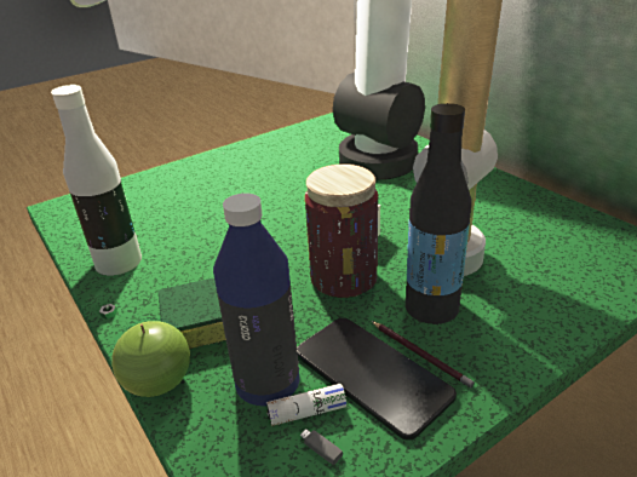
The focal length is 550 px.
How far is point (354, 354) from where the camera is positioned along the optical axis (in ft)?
1.825

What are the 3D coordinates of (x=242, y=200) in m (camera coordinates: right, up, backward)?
(-0.060, 0.030, -0.436)

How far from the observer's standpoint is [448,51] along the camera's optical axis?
54.4cm

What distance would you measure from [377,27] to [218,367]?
1.713 ft

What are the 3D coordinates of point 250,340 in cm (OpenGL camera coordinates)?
(-5.9, -8.8, -47.2)

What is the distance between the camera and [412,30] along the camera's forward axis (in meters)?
0.974

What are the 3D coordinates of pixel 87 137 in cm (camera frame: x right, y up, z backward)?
(-26.0, 11.4, -62.2)

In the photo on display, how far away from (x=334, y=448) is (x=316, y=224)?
23.1 centimetres

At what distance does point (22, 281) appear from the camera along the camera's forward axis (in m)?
2.184

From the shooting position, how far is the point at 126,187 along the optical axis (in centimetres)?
90.8

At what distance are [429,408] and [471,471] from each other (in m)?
0.961

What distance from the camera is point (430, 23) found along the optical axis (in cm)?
93.4

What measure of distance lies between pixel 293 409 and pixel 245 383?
52 mm

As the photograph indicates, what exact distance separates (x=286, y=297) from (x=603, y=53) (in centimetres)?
54.7

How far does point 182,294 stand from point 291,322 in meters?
0.175

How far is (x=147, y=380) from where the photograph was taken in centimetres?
49.8

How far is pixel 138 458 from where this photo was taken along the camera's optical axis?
1483mm

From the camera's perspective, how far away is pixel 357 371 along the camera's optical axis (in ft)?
1.762
